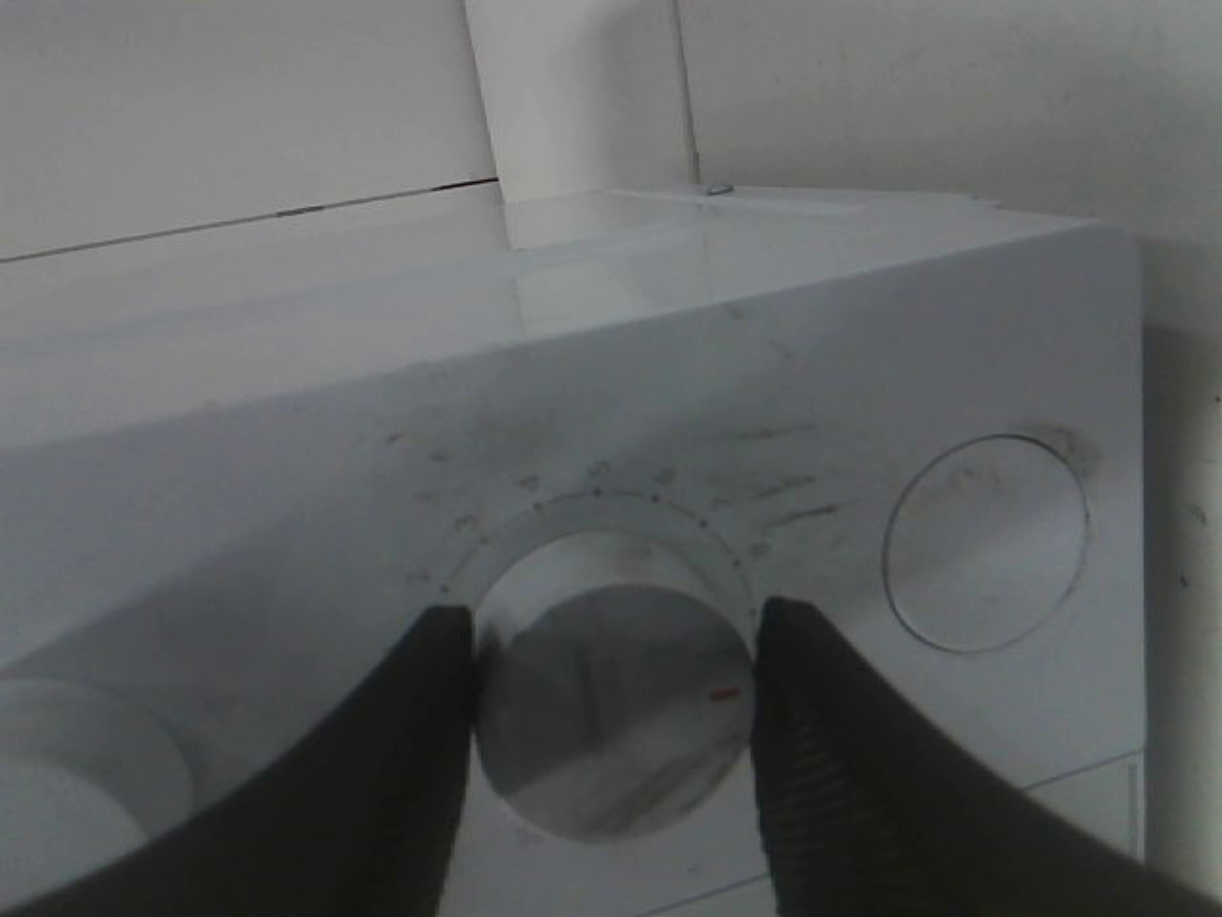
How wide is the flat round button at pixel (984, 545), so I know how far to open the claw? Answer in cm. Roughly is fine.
roughly 4 cm

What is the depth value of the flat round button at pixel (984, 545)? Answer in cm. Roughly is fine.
The flat round button at pixel (984, 545) sits about 15 cm away.

